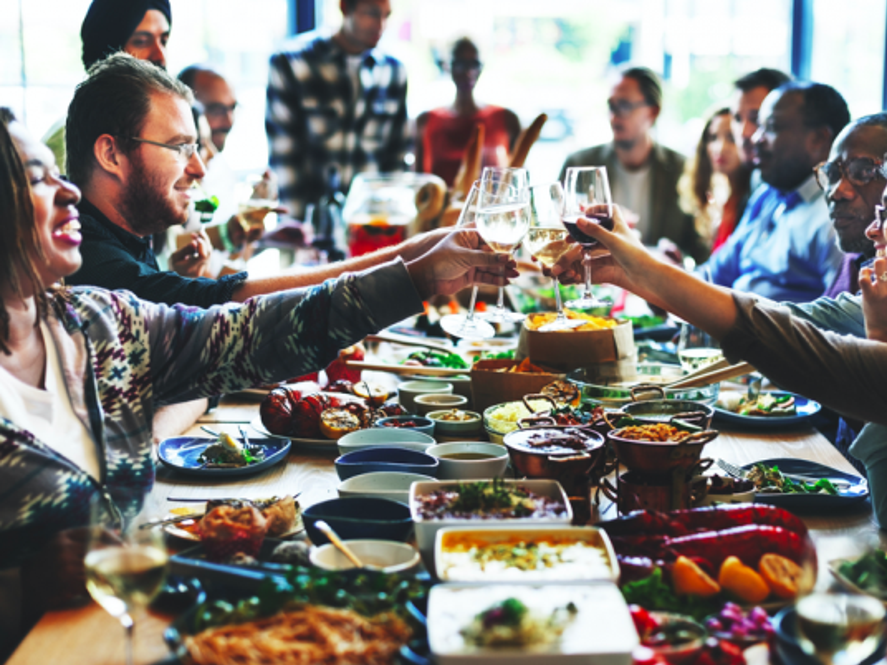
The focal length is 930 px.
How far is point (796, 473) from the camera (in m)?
1.783
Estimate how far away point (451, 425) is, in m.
2.166
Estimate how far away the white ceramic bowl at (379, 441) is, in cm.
193.0
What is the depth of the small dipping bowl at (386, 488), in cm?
163.0
